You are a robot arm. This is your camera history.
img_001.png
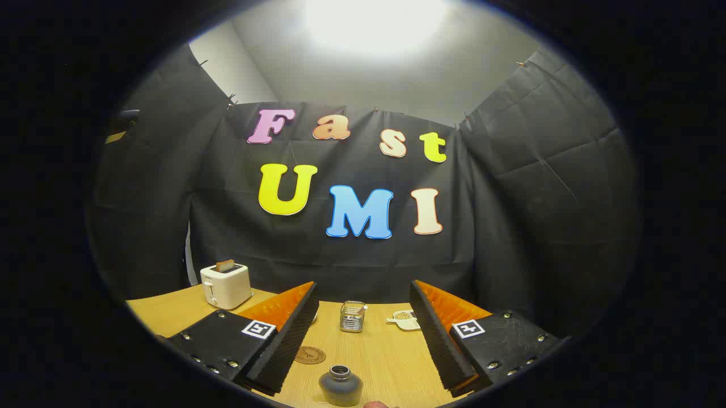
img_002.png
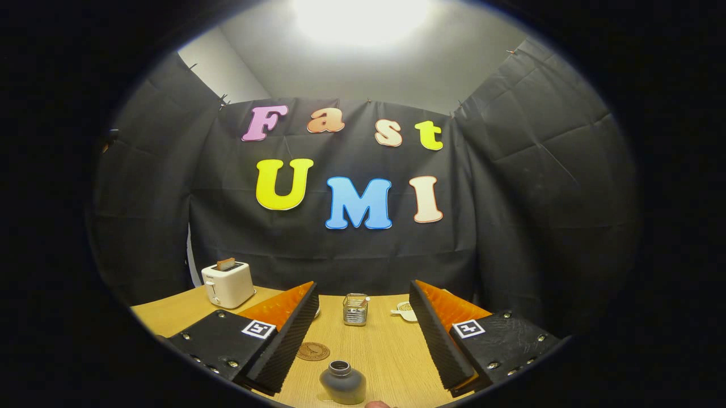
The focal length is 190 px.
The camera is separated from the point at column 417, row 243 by 82.3 cm.
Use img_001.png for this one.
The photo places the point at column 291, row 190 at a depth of 86.1 cm.
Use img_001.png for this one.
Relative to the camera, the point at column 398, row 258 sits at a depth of 82.5 cm.
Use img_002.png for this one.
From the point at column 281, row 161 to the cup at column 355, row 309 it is 85.2 cm.
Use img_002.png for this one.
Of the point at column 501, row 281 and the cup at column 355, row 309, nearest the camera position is the cup at column 355, row 309.
